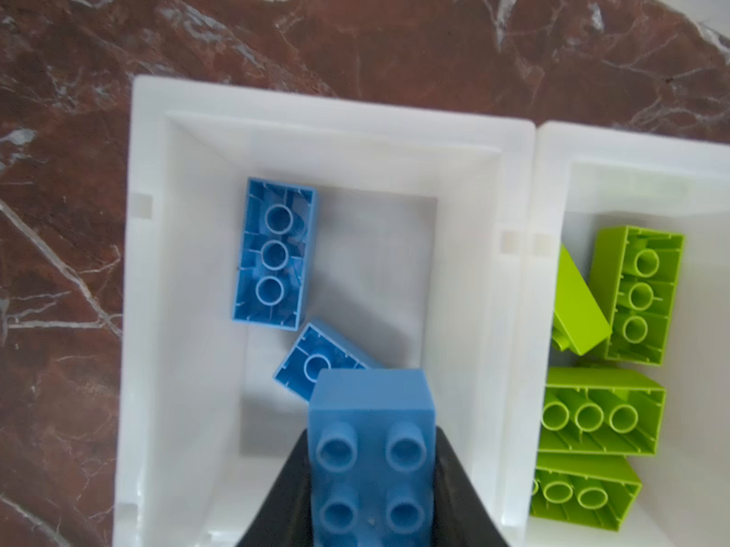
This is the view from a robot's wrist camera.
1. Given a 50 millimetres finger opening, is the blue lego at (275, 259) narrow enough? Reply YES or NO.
YES.
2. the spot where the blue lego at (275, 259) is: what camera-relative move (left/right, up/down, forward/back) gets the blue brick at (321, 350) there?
22 millimetres to the left / 42 millimetres up / 1 millimetre back.
